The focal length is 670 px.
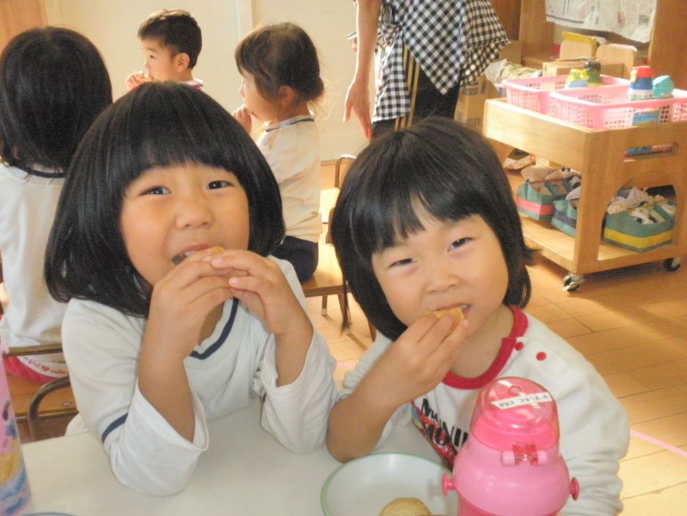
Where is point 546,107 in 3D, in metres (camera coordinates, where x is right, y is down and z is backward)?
(0.84, -0.62, -2.76)

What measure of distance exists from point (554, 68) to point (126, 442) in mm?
3016

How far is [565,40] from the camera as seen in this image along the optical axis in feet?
11.8

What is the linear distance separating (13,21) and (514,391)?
11.3ft

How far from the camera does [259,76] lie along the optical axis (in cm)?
215

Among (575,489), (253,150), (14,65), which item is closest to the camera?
(575,489)

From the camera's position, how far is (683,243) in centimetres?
272

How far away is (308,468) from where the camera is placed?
736 millimetres

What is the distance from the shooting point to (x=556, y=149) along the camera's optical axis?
8.45ft

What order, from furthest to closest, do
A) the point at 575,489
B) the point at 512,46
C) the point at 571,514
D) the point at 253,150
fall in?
the point at 512,46 → the point at 253,150 → the point at 571,514 → the point at 575,489

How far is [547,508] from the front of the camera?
0.42 m

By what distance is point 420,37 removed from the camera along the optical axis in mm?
2195

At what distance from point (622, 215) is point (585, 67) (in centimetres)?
66

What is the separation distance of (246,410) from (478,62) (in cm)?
182

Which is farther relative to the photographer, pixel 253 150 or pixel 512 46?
pixel 512 46

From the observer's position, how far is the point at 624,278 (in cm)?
273

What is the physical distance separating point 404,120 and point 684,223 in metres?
1.28

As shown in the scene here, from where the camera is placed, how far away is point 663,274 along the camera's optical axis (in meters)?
2.76

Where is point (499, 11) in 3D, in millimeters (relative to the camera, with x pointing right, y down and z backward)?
(994, -1566, -4242)

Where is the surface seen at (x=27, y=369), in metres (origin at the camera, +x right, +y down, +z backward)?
(-0.65, 0.23, -1.38)

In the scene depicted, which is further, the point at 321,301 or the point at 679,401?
the point at 321,301

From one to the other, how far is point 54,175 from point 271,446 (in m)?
0.97

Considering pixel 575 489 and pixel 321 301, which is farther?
pixel 321 301
